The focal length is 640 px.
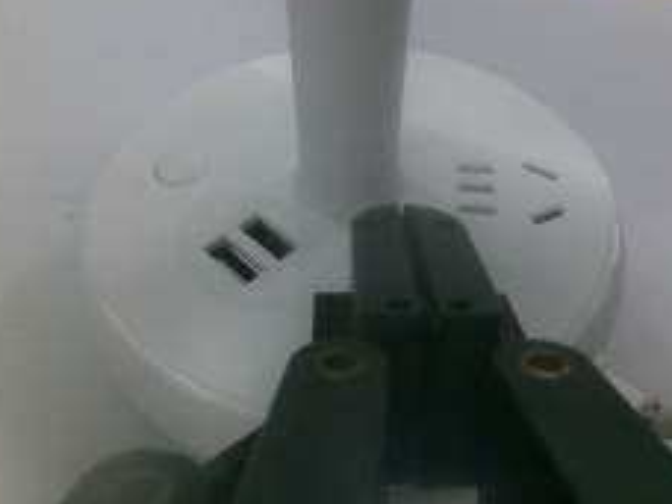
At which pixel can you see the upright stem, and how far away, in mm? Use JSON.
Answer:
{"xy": [349, 33], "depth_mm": 100}

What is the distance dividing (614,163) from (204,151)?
0.120 metres

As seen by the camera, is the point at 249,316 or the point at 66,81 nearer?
the point at 249,316

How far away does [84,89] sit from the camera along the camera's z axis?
0.706ft

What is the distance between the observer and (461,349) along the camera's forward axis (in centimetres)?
7.8

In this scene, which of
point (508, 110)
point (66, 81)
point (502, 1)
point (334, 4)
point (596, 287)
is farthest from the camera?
point (502, 1)

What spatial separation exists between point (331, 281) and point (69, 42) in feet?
0.572

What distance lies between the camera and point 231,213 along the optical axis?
133mm

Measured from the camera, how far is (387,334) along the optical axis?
0.079 m

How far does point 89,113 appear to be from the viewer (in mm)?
207

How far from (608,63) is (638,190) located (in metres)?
0.066

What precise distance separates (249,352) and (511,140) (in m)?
0.080

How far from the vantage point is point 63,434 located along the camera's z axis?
133 mm

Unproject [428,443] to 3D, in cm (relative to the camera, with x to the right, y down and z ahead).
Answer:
(1.2, 2.4, 8.2)

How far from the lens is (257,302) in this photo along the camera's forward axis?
11.8 cm

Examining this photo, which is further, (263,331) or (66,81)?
(66,81)

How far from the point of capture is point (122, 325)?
11.5 centimetres

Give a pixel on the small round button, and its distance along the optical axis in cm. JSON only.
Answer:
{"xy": [181, 166], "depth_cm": 14.3}

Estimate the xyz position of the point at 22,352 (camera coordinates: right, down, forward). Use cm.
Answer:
(-7.1, 2.3, 14.7)
